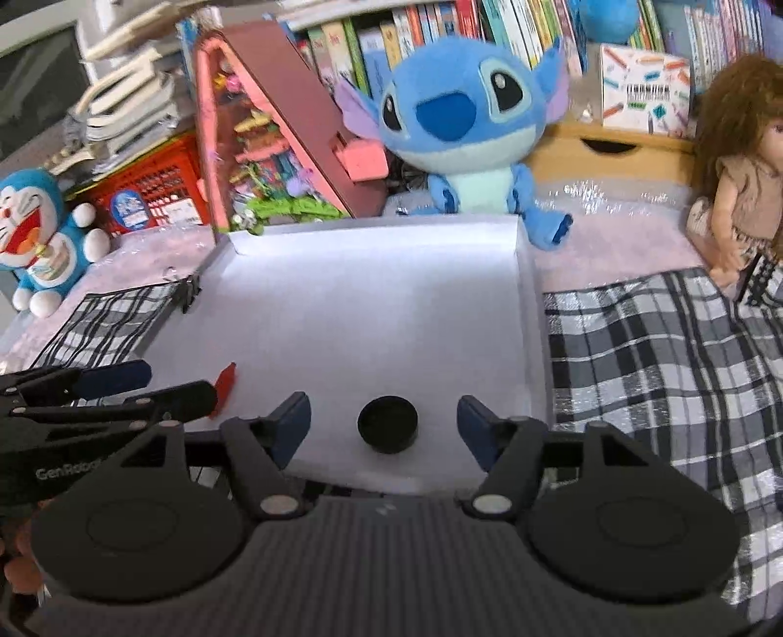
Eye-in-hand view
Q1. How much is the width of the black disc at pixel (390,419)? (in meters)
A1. 0.034 m

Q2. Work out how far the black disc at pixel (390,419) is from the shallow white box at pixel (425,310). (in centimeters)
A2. 9.5 cm

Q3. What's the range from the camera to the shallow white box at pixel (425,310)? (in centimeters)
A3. 26.9 cm

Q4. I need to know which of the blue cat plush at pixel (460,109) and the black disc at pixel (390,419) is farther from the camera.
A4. the blue cat plush

